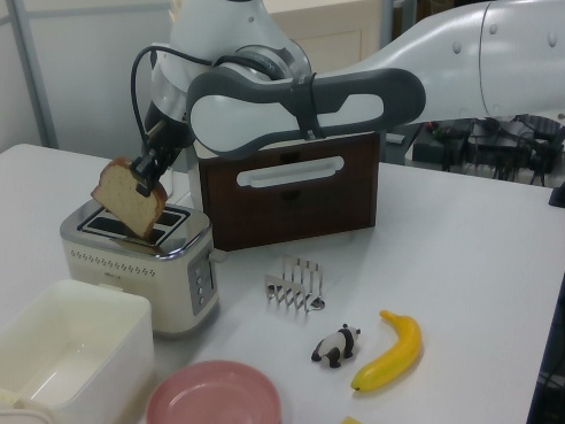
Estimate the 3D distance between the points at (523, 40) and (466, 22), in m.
0.057
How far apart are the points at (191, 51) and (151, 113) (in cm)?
13.4
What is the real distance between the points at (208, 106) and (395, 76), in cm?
19.5
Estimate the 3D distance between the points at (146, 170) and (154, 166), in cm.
4.8
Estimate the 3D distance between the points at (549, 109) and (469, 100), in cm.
7.4
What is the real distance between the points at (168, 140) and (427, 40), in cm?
37.6
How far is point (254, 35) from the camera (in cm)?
79.5
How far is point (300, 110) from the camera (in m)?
0.709
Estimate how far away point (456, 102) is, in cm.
67.6
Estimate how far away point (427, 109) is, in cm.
68.1
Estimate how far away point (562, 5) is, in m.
0.625
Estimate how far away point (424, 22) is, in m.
0.697
